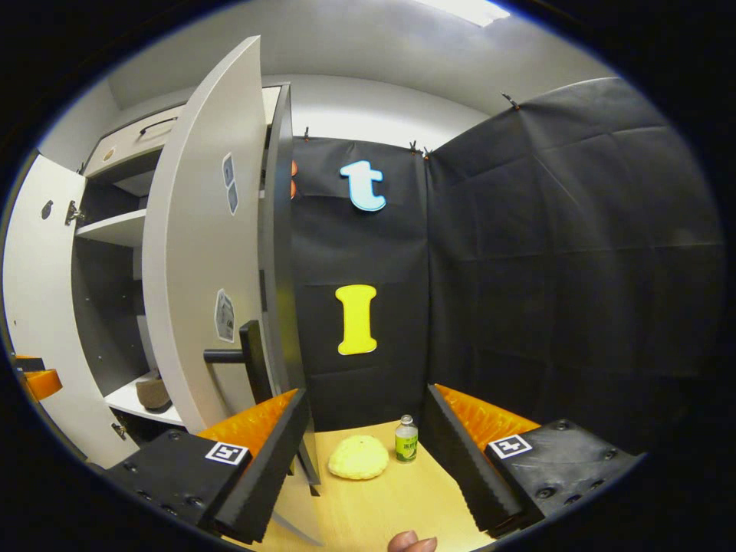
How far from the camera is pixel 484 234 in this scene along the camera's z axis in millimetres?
823

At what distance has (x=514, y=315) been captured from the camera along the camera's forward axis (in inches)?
27.17

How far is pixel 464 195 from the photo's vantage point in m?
0.920

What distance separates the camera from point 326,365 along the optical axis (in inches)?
38.60

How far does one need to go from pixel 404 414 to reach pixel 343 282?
2.791ft

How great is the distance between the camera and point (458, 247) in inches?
38.06

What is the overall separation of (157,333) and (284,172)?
44.5 centimetres

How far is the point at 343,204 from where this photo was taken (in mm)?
1054

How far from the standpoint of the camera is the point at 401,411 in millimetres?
1086

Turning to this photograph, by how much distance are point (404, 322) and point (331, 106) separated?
56.53 inches

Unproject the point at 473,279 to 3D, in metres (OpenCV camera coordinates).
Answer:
(0.408, 0.013, 0.885)

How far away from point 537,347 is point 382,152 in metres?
1.220

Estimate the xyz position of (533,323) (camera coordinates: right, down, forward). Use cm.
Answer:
(51.0, 16.2, 61.2)

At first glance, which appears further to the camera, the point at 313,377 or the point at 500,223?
the point at 313,377

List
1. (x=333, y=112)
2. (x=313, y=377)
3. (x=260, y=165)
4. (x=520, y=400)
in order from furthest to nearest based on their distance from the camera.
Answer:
(x=333, y=112) > (x=313, y=377) > (x=520, y=400) > (x=260, y=165)

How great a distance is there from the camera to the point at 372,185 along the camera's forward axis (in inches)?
43.58

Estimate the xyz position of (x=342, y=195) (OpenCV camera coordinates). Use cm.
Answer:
(-11.5, -41.3, 105.3)

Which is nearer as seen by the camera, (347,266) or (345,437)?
(345,437)

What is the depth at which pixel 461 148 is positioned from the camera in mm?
892

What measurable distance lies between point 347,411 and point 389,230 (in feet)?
3.257

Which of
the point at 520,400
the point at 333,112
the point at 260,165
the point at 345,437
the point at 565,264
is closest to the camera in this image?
the point at 260,165

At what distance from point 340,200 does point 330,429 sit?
123.1 centimetres

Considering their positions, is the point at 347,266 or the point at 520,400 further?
the point at 347,266
